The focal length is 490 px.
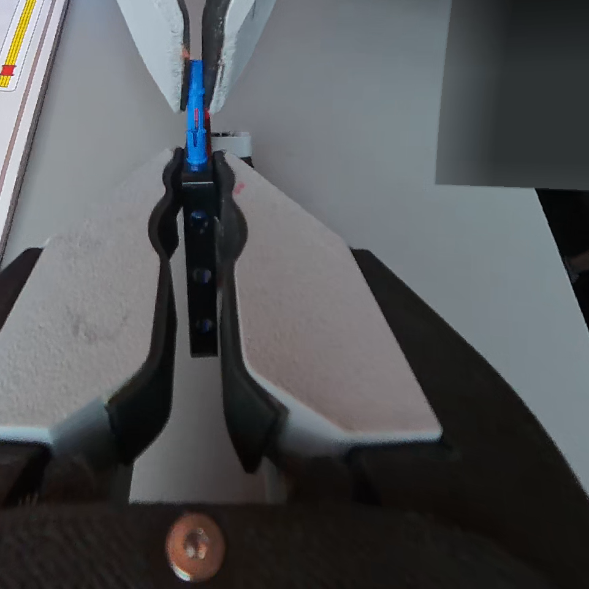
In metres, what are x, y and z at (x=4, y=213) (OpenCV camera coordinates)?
(-0.122, -0.033, 0.188)

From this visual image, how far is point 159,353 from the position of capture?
0.246ft

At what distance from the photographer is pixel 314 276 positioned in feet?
0.30

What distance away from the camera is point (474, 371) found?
8.2 centimetres

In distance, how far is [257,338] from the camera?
3.15 inches

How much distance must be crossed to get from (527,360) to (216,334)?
0.14m

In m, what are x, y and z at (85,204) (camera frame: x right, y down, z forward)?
(-0.093, -0.040, 0.204)

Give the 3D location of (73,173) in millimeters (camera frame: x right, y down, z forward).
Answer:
(-102, -55, 208)

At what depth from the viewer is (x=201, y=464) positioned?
17.9cm

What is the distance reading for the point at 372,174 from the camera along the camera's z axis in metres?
0.25

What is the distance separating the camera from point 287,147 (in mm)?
242

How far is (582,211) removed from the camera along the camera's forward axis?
0.27 meters

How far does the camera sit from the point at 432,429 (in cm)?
7.3

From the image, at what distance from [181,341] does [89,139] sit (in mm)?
110
